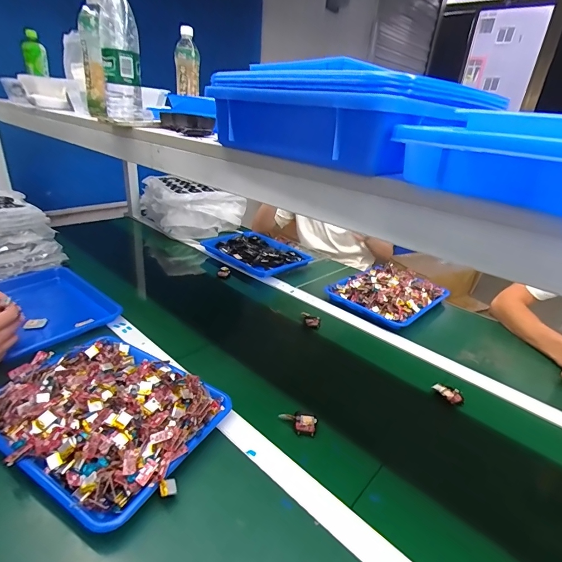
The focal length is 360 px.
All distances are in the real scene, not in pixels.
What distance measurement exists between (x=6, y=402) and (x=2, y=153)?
2.916ft

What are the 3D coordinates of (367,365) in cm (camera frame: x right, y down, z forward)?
(18.4, 18.0, 75.8)

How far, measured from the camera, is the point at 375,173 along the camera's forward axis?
1.037 ft

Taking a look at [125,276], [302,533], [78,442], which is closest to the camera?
[302,533]

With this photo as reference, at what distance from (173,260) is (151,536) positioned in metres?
1.008

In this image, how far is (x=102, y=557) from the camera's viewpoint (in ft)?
1.292

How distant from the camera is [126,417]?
0.494 meters

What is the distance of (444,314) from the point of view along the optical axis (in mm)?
1002

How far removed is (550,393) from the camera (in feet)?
2.434

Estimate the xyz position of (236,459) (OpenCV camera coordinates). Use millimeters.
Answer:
(-63, 251, 502)

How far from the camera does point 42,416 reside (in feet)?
1.611

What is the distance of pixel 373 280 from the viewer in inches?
39.07

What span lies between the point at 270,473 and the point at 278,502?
0.131 feet

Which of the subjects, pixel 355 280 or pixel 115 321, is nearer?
pixel 115 321

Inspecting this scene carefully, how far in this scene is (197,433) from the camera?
0.511m

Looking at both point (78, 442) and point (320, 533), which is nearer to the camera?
point (320, 533)

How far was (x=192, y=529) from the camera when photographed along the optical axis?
42.3 cm

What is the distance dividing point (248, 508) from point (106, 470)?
18.5cm

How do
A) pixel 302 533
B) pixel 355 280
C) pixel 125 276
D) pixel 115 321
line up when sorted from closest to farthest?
pixel 302 533 → pixel 115 321 → pixel 355 280 → pixel 125 276

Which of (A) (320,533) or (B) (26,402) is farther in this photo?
(B) (26,402)

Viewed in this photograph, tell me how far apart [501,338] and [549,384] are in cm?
14.2

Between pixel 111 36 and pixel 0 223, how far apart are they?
531mm

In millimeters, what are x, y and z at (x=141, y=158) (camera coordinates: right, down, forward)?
(-223, -197, 569)
